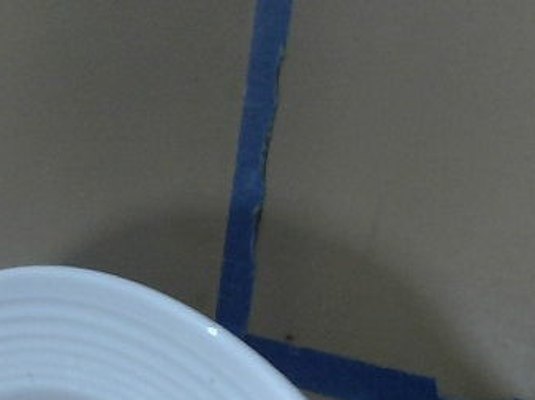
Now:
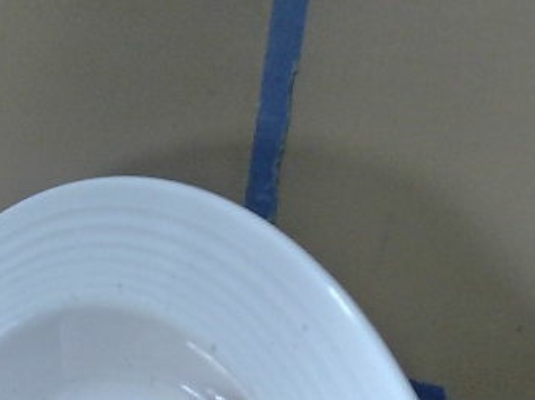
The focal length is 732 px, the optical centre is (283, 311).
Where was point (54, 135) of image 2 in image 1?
[39, 125]
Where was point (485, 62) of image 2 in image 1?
[476, 44]
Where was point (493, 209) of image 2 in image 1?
[485, 195]
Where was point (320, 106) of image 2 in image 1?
[308, 92]
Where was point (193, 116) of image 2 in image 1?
[180, 104]
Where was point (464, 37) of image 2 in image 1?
[454, 18]
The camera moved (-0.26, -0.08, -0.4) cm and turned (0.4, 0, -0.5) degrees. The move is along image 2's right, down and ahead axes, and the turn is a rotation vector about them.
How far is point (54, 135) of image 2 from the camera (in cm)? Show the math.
In image 1: (39, 125)
Lens distortion: small
With the camera's turn undone = (39, 125) rotated by (-0.4, 0, 0.5) degrees = (41, 128)
Shift in x = 41 - 54 = -13 px
Pixels from centre = 41 - 283 = -242 px
Depth = (focal length * move right - pixels from centre * move ahead) / shift = (732 * (-0.26) - (-242) * (-0.4)) / (-13) = (-190.32 - 96.8) / (-13) = -287.12 / (-13) = 22.1 cm
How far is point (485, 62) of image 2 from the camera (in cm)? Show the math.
In image 1: (476, 44)
Lens distortion: small
With the camera's turn undone = (476, 44) rotated by (-0.4, 0, 0.5) degrees = (478, 51)
Shift in y = 51 - 62 = -11 px
Pixels from centre = 51 - 311 = -260 px
Depth = (focal length * move down - pixels from centre * move ahead) / shift = (732 * (-0.08) - (-260) * (-0.4)) / (-11) = (-58.56 - 104) / (-11) = -162.56 / (-11) = 14.8 cm
